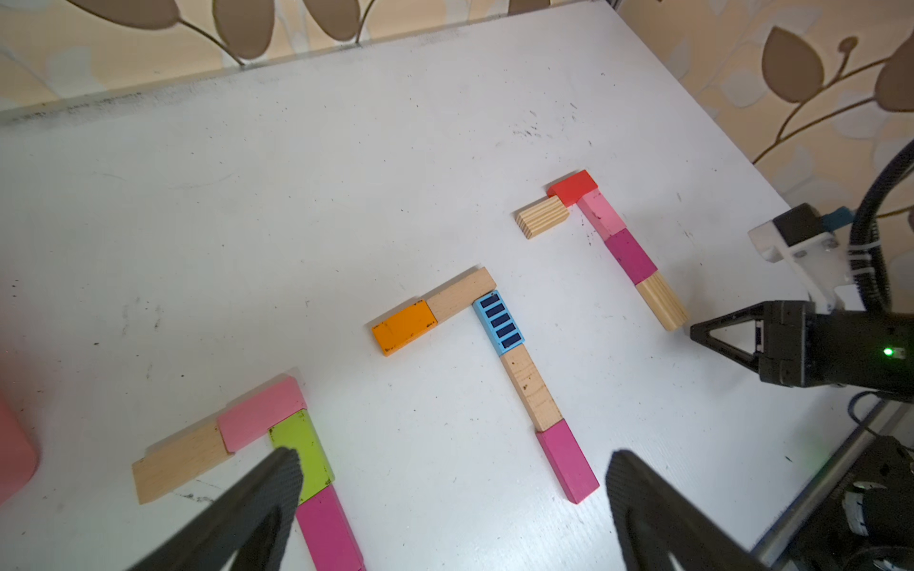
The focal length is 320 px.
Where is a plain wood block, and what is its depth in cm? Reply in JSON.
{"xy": [195, 453], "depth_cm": 24.6}
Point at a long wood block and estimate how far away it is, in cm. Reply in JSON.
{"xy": [534, 395], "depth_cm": 30.1}
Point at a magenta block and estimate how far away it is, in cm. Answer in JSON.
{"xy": [572, 470], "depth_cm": 28.3}
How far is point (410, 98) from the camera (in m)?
0.432
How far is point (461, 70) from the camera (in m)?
0.467
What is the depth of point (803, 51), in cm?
45.1
